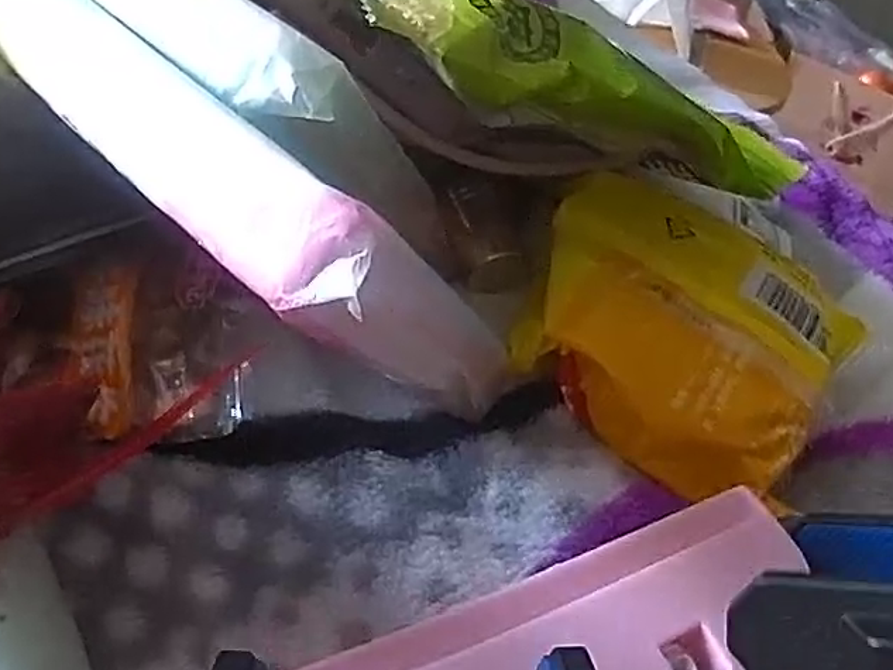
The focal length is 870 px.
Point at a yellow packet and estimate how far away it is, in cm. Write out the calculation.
Location: (694, 342)
Edges: (549, 267), (812, 422)
Apparent size = sqrt((812 - 549)**2 + (422 - 267)**2) = 305 px
Real size ~ 6.8 cm
Distance = focal length * real size / apparent size = 870 * 6.8 / 305 = 19.4 cm
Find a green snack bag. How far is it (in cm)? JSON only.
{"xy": [522, 61], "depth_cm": 15.6}
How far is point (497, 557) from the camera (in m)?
0.164
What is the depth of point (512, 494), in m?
0.174
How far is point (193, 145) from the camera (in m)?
0.129
